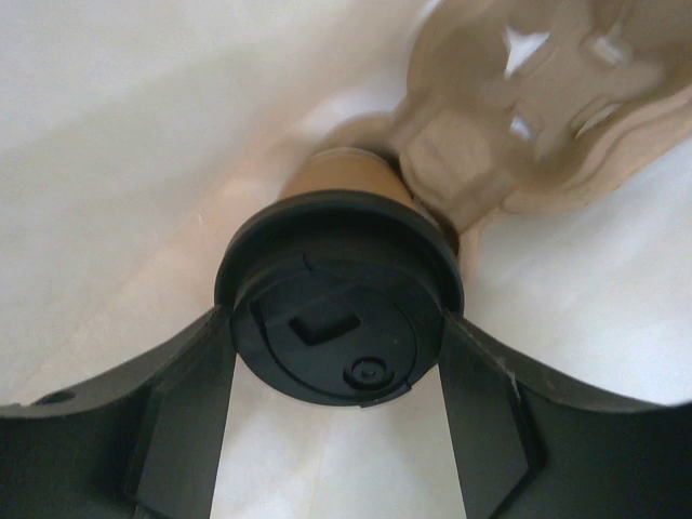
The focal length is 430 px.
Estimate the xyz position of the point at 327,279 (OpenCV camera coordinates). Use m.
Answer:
(-0.006, 0.005, 0.131)

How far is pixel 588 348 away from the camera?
0.243 m

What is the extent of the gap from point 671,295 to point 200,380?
9.23 inches

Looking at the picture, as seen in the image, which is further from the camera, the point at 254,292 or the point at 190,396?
the point at 254,292

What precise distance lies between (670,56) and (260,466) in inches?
11.72

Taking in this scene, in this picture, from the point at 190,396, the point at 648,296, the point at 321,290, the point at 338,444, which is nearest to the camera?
the point at 190,396

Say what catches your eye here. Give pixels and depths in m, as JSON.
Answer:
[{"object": "takeout coffee", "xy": [324, 276], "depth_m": 0.130}]

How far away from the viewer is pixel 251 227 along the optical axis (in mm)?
136

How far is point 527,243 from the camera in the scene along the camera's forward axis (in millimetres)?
238

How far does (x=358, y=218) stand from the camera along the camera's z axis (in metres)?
0.136

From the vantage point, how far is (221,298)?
14.4 centimetres

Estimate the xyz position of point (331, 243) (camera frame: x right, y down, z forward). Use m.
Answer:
(-0.005, -0.005, 0.129)

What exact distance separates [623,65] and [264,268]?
160 mm

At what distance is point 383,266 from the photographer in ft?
0.418

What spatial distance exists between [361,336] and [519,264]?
0.462 feet

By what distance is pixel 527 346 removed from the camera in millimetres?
257

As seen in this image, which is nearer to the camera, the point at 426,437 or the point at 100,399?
the point at 100,399

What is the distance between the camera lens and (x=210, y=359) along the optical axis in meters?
0.105
